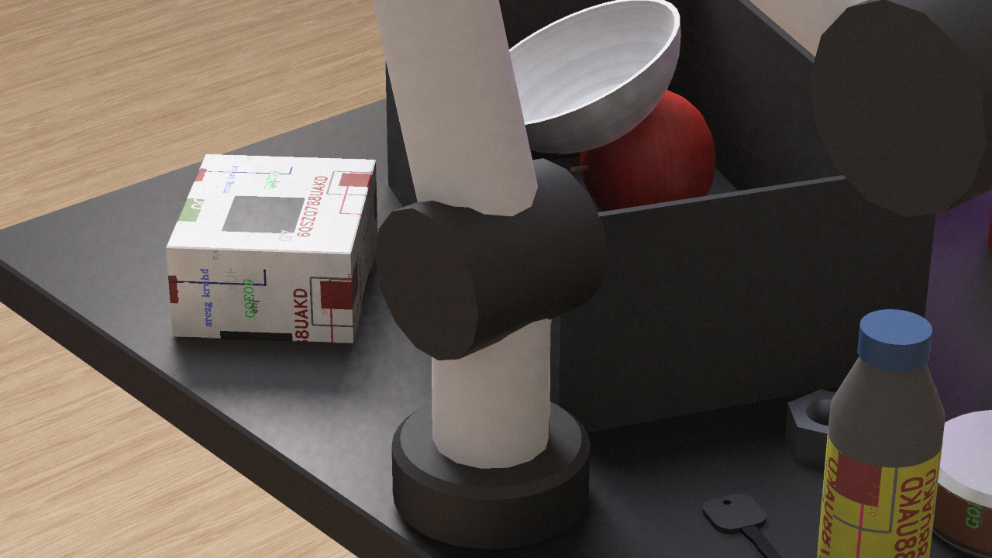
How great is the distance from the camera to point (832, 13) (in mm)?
731

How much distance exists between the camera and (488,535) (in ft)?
3.34

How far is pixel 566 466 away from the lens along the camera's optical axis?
1.02 m

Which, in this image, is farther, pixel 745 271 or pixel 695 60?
pixel 695 60

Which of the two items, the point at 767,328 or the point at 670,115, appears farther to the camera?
the point at 670,115

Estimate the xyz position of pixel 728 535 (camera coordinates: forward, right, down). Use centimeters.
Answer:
(103.7, 10.8, 11.9)

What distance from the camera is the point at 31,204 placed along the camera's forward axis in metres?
3.23

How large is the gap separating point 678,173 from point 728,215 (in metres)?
0.18

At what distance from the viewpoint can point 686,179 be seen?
126.0 centimetres

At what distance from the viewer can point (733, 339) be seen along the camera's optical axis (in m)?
1.12

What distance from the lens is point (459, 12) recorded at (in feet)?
3.12

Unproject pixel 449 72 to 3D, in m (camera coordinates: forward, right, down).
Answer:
(0.954, -0.020, -0.088)

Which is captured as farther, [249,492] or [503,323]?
[249,492]

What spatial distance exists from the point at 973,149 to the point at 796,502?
40.4 cm

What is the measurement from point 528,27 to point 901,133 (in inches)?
25.60

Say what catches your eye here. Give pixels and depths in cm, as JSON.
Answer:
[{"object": "bottle", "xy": [883, 446], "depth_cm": 93.8}, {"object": "bowl", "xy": [593, 69], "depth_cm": 129.2}]

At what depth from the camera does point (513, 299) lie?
96.7 centimetres

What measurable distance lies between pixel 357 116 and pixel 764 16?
0.979 feet
